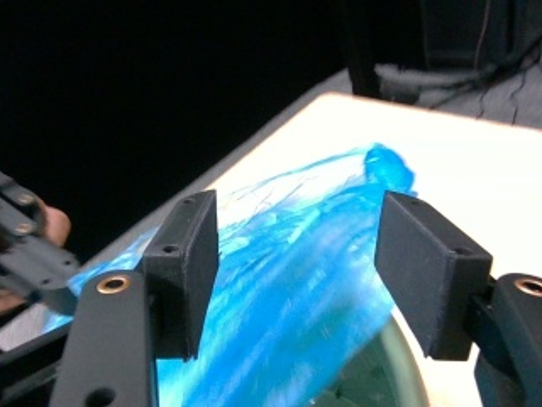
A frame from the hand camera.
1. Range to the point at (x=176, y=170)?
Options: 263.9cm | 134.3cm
134.3cm
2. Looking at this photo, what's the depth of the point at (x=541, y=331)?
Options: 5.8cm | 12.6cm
5.8cm
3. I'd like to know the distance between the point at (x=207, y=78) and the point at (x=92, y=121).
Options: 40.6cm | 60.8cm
40.6cm
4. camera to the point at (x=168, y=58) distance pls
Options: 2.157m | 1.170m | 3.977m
1.170m
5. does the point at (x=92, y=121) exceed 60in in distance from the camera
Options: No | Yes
No
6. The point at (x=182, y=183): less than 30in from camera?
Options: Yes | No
No
